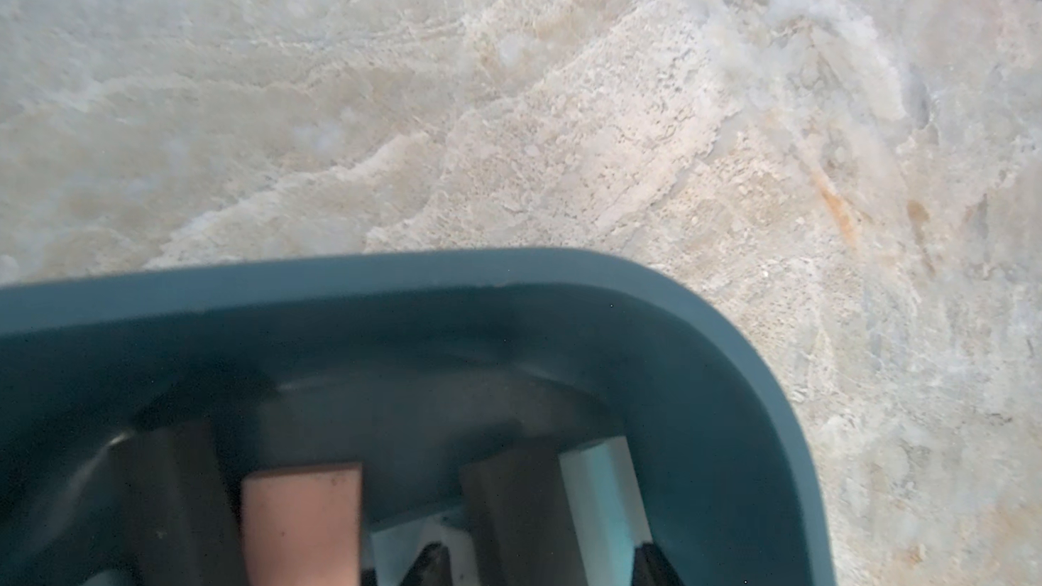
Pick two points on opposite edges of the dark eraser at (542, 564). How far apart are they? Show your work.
Real span ≈ 2.6 cm
Endpoints: (479, 578), (581, 556)
Span in pixels = √((581 − 479)² + (578 − 556)²) = 104 px
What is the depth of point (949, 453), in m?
0.188
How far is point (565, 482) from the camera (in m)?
0.120
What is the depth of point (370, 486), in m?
0.119
